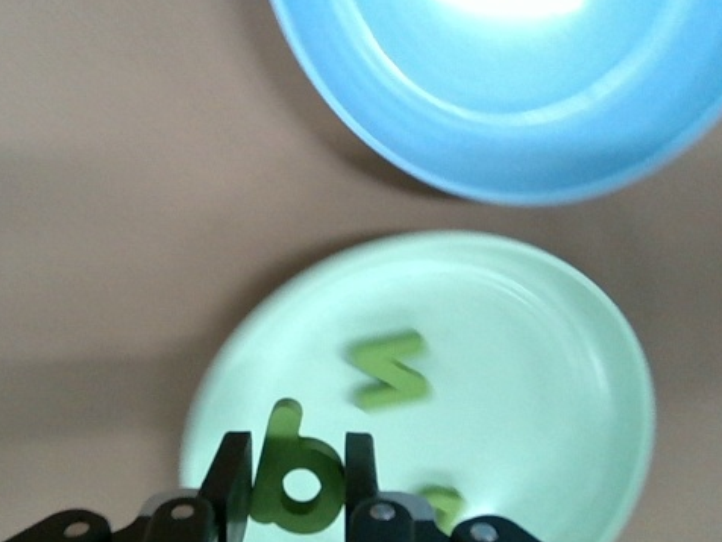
1. What distance is there between point (x=58, y=492) and point (x=190, y=535)?
[a] 78 mm
[b] 37 mm
[c] 163 mm
[c]
2. Please identify which of point (x=672, y=138) and point (x=246, y=436) is nearest the camera.
[a] point (x=246, y=436)
[b] point (x=672, y=138)
[a]
3. Check whether the distance from the camera to point (x=185, y=362) exceeds 500 mm.
[a] Yes
[b] No
[b]
4. What is the depth value of point (x=190, y=535)?
[a] 54 mm
[b] 113 mm
[c] 487 mm
[d] 234 mm
[b]
5. So how far away from us is point (x=58, y=492) in this picture?
[a] 339 mm
[b] 240 mm
[b]
6. What is the Euclidean distance between point (x=672, y=138) and point (x=577, y=50)?
[a] 23 mm
[b] 11 mm
[c] 111 mm
[d] 51 mm
[d]
